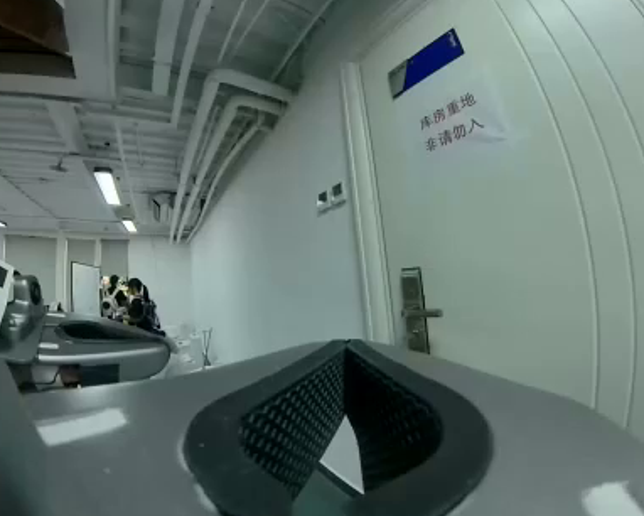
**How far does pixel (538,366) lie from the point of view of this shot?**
About 0.43 m.

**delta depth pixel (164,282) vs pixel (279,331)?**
Roughly 2.56 m farther from the camera.

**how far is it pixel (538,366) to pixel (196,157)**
2.61 m

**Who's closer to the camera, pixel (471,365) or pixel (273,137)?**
Should be pixel (471,365).

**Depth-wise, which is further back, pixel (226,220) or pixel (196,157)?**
Pixel (226,220) lies farther out.

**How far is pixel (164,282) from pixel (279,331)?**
Close to 3.53 m.

